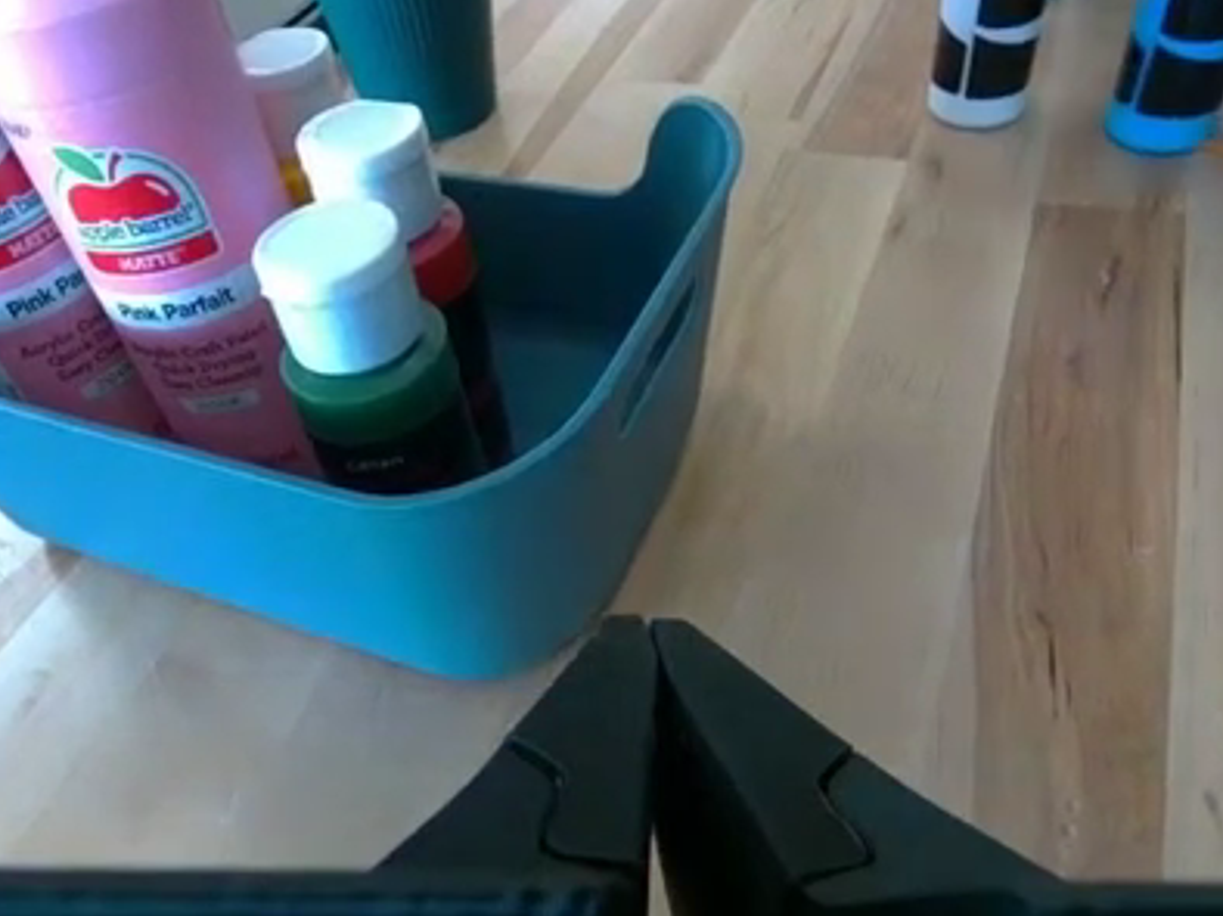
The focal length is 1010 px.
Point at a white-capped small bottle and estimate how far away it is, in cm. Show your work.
Position in the image: (370, 358)
Edge pixels: (284, 371), (446, 327)
Size in the image = sqrt((446 - 284)^2 + (371 - 327)^2) = 168 px
Physical size ≈ 3.2 cm
Distance = focal length * physical size / size in the image = 1010 * 3.2 / 168 = 19.2 cm
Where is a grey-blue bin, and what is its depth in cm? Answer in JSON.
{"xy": [451, 579], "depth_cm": 18.7}
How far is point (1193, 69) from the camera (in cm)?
31.4
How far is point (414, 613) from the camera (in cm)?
20.1
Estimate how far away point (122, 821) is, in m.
0.221
